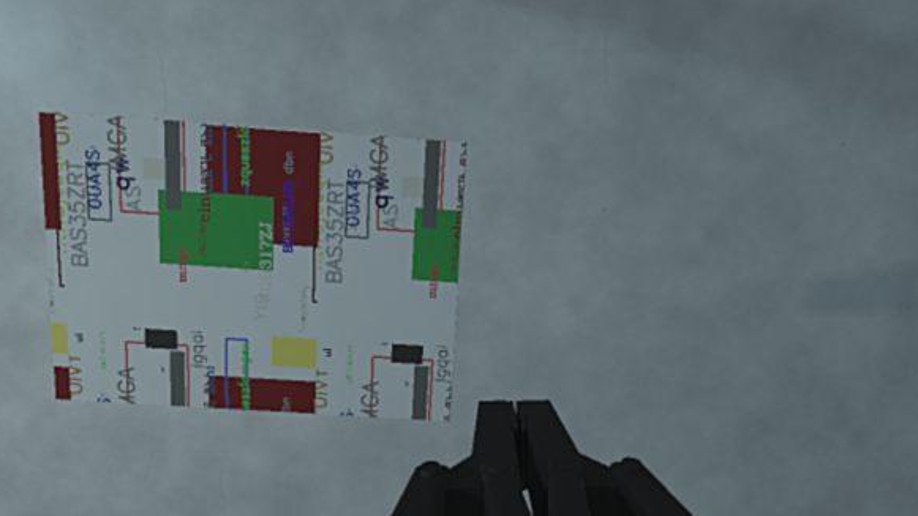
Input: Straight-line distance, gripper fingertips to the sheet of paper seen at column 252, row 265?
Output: 10.2 inches.
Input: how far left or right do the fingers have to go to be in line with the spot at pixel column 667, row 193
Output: Right: 5.0 inches.
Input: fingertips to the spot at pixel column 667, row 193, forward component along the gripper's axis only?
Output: 7.5 inches.
